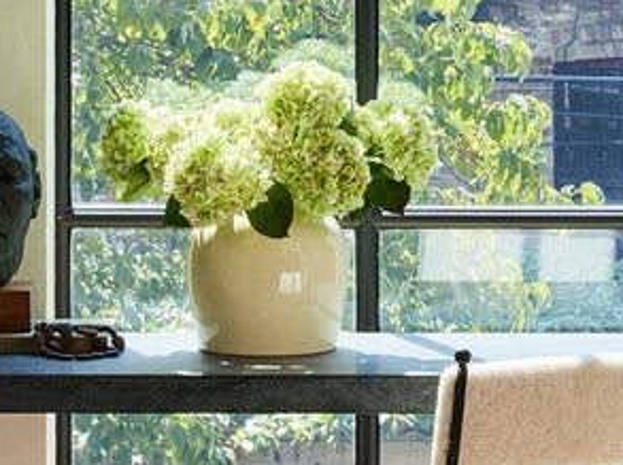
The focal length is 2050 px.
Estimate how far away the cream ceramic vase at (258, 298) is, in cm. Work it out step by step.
Endpoints: (188, 289), (346, 289)
Real span ≈ 32.3 cm
Apparent span = 346 - 188 = 158 px
Distance from the camera = focal length * real span / apparent span = 2050 * 32.3 / 158 = 419.1 cm
